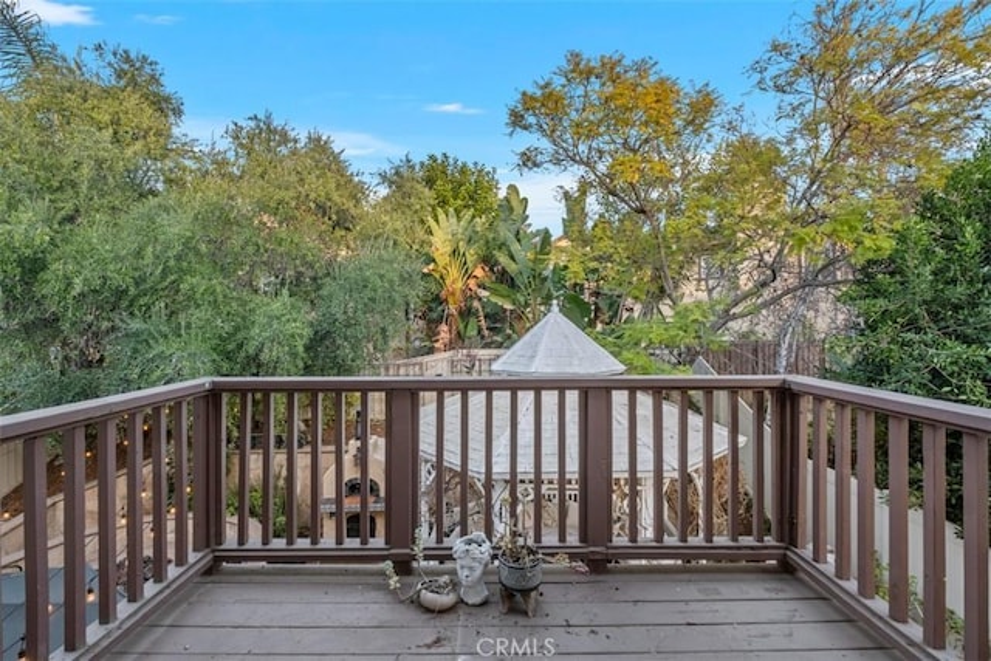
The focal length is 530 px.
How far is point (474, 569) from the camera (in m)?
2.002
